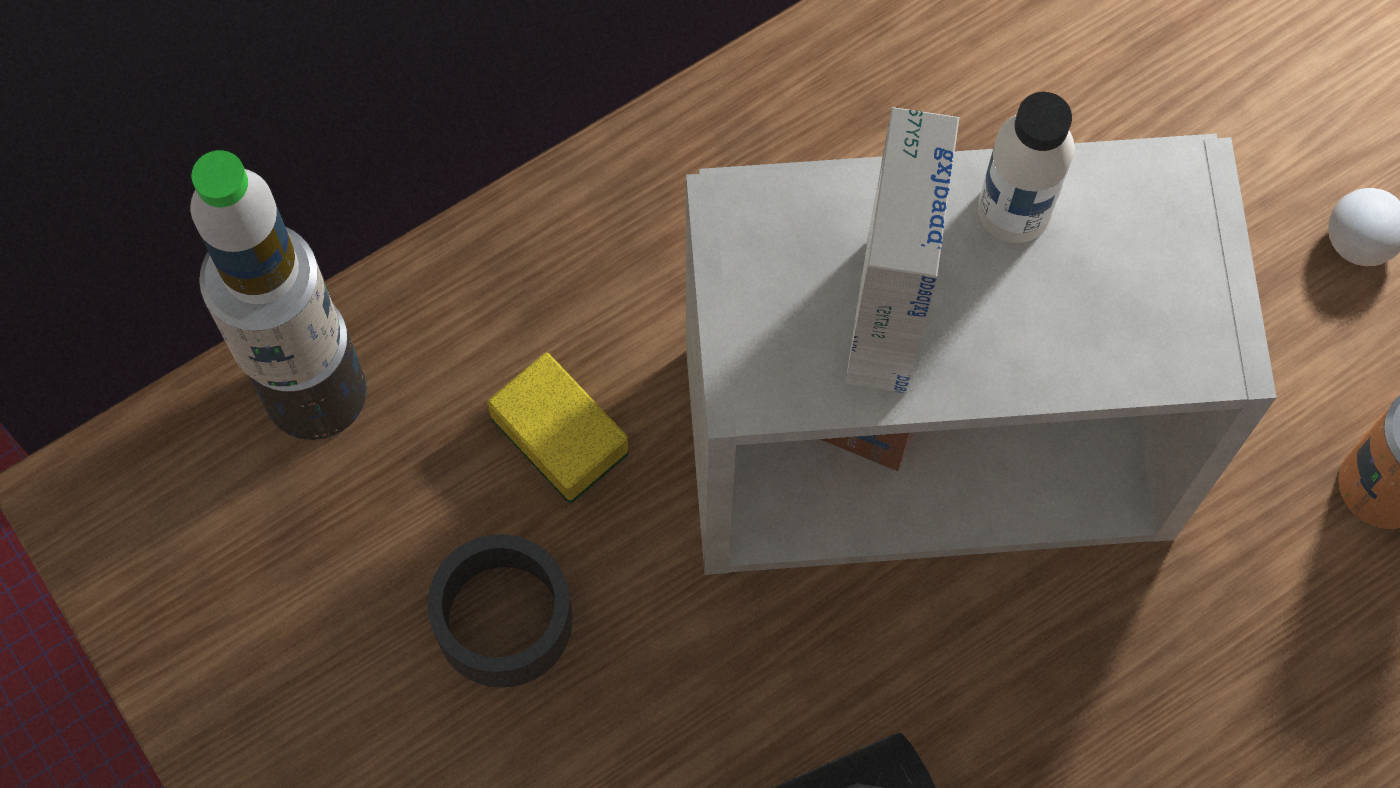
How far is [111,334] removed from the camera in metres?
2.208

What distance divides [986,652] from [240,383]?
0.564m

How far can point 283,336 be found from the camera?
1.444 meters

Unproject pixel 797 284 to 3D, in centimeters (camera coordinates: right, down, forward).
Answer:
(5.8, -6.5, 135.3)

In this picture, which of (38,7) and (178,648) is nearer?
(178,648)

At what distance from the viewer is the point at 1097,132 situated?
1.716 metres

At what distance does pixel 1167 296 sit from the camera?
1.352 metres

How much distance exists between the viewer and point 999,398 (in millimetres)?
1329

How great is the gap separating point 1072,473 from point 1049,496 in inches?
0.95

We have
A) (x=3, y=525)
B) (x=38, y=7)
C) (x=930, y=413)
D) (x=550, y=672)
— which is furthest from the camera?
(x=3, y=525)

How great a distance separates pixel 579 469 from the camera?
5.196 ft

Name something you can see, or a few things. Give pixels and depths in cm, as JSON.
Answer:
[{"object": "bottle", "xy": [1027, 169], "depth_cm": 127.7}, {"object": "box", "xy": [902, 248], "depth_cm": 117.0}]

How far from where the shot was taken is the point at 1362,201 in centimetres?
163.9

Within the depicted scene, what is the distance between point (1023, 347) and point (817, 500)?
0.298m

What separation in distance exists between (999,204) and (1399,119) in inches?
21.22

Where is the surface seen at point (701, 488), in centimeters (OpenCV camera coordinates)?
(0.1, 6.3, 152.3)

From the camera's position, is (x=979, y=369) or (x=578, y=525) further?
(x=578, y=525)

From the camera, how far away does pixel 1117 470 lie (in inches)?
63.29
